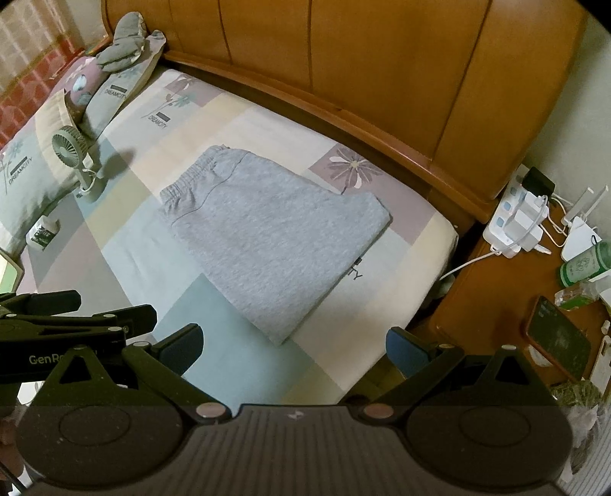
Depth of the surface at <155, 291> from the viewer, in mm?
474 millimetres
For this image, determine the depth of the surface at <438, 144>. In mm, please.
363 millimetres
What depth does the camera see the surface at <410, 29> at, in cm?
24.9 centimetres
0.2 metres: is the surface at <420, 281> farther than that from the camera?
yes
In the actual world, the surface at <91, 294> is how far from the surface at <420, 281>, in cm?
64.1 centimetres
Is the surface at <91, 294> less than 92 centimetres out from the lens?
yes
